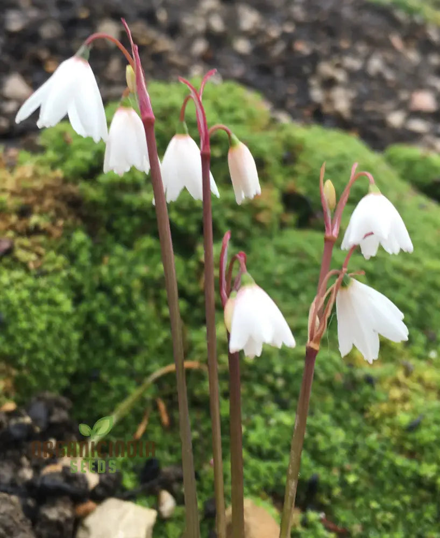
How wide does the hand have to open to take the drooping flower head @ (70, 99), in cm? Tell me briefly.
For the drooping flower head @ (70, 99), the width is 1.3 cm.
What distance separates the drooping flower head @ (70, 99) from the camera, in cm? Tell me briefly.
From the lens, the drooping flower head @ (70, 99) is about 11.8 cm away.
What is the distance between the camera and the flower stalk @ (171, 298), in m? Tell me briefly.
Along the camera's viewing axis, the flower stalk @ (171, 298) is 0.127 m out.
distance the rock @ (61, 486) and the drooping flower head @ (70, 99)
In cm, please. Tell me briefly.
The estimated distance from the drooping flower head @ (70, 99) to the rock @ (61, 486) is 7.2 cm.
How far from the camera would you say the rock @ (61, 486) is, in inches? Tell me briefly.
From the lens, the rock @ (61, 486) is about 5.7 in away.
